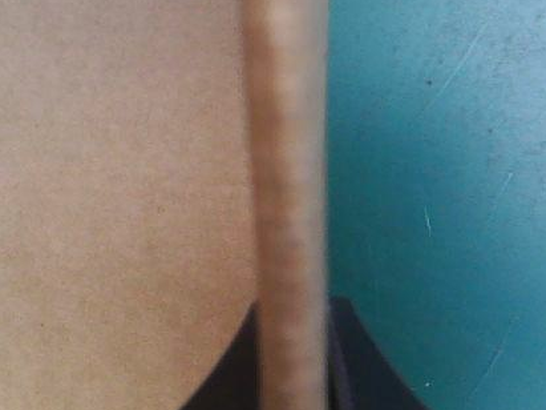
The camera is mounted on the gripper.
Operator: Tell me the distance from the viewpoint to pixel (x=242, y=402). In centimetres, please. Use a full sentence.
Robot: From where the picture was taken, pixel (x=242, y=402) is about 8.5 centimetres away.
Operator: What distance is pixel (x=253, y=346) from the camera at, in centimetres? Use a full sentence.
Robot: Pixel (x=253, y=346) is at a depth of 10.0 centimetres.
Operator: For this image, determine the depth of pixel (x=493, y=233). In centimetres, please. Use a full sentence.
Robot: From the lens, pixel (x=493, y=233) is about 25.2 centimetres away.
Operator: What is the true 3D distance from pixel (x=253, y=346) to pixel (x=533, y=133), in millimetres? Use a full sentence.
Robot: The vector from pixel (x=253, y=346) to pixel (x=533, y=133) has a length of 187 millimetres.
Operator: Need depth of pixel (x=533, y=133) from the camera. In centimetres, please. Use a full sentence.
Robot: Pixel (x=533, y=133) lies at roughly 24.8 centimetres from the camera.
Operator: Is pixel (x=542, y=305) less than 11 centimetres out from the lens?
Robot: No.
